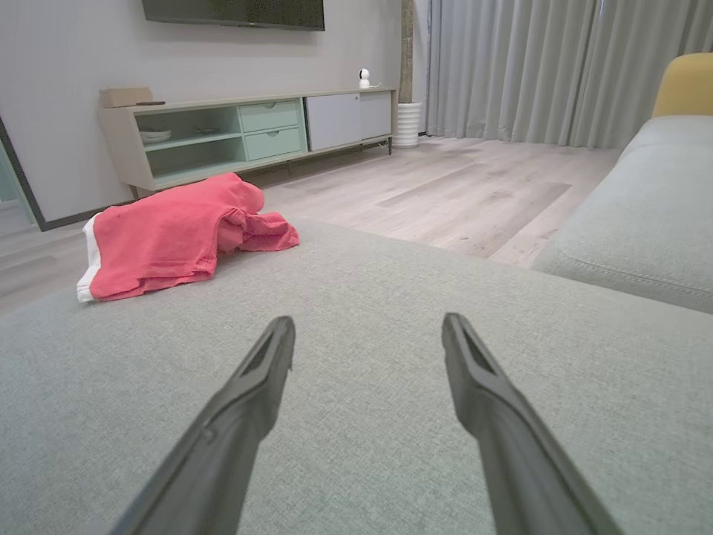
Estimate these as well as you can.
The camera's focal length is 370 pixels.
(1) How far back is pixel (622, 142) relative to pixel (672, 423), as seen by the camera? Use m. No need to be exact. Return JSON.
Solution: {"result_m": 2.8}
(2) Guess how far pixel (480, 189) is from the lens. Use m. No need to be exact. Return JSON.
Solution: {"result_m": 2.1}
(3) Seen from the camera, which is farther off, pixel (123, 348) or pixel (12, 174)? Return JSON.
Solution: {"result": "pixel (12, 174)"}
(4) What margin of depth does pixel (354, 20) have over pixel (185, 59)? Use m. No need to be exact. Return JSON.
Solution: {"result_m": 0.8}
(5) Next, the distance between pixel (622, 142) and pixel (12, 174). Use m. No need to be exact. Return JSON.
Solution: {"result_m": 4.0}
